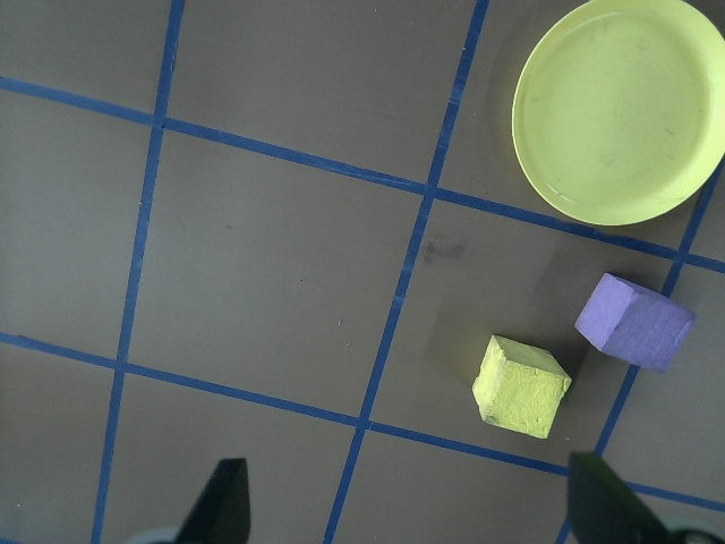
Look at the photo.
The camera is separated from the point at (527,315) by 0.490 m.
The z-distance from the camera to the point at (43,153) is 0.460 m.
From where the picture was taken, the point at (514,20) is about 0.426 m away.
